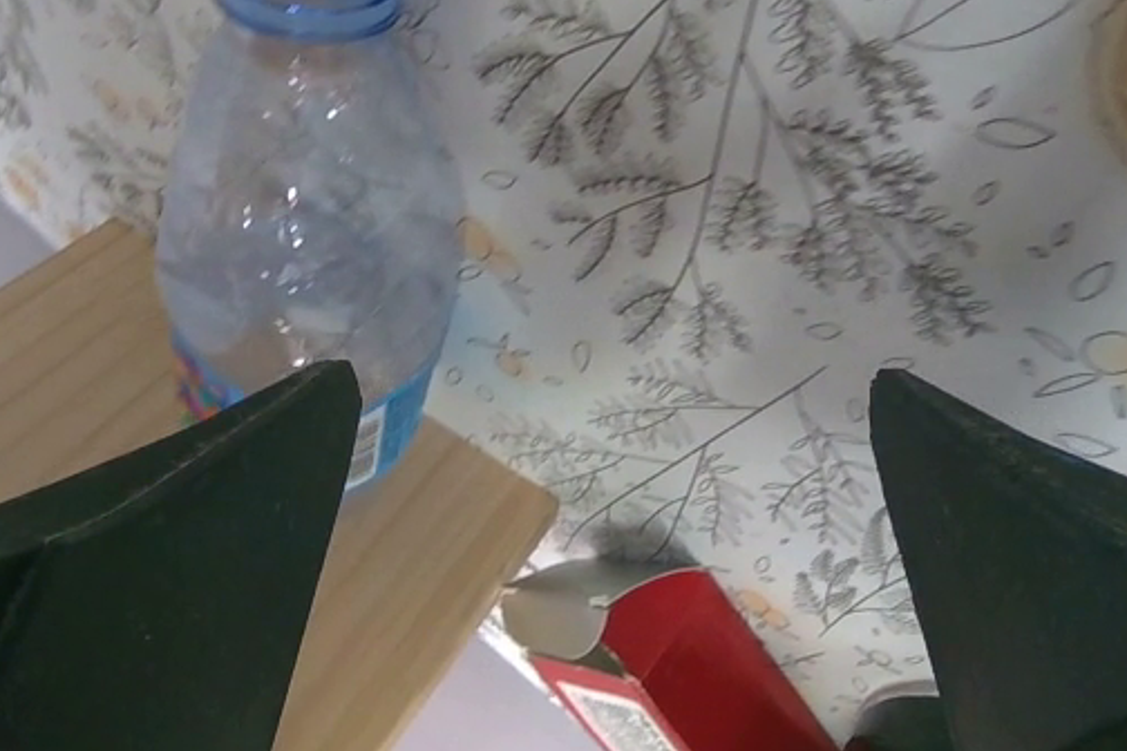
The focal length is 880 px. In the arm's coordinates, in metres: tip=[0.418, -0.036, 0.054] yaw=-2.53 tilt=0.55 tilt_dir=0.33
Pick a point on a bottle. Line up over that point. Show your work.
Bottle: at (307, 246)
Where the gripper would land: (711, 257)
Offset right in the picture ≈ -0.086 m
Offset up in the picture ≈ -0.014 m
Picture right, in the arm's axes = (cos(yaw), sin(yaw)) = (cos(-2.53), sin(-2.53)) = (-0.819, -0.574)
Picture up, in the arm's axes = (-sin(yaw), cos(yaw)) = (0.574, -0.819)
Move = offset right × picture right + offset up × picture up = -0.086 × (-0.819, -0.574) + (-0.014) × (0.574, -0.819) = (0.062, 0.061) m
Target = tip + move = (0.418, -0.036) + (0.062, 0.061) = (0.480, 0.025) m
Distance to move = √(0.062² + 0.061²) = 0.087 m
Lined up before the move (within 0.02 m)? 0.087 ≥ 0.02, so no
